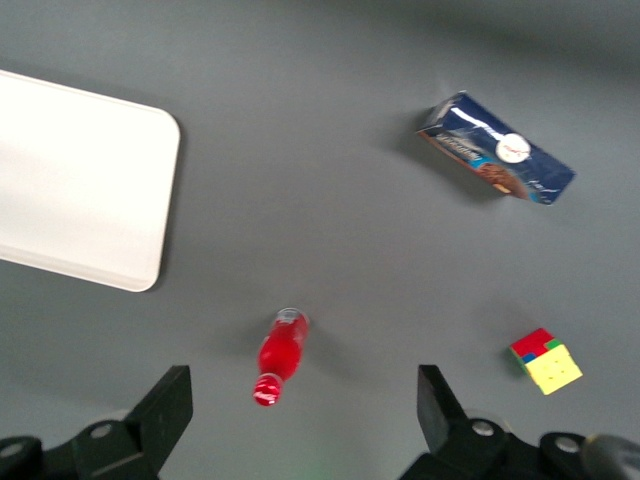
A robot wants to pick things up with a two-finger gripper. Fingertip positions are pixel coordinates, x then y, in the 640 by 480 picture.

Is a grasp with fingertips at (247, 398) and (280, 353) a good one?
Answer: Yes

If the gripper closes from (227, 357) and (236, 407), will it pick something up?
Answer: No

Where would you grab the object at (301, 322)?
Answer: [[250, 368], [293, 381]]

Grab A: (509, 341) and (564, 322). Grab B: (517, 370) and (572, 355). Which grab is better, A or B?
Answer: B

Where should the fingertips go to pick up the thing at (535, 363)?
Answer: [[522, 378], [562, 338]]

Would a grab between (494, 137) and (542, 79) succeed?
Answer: No

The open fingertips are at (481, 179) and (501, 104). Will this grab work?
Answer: Yes

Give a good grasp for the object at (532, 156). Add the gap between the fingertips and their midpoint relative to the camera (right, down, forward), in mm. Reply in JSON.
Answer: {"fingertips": [[482, 183], [519, 114]], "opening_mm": 83, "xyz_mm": [197, -102, 429]}

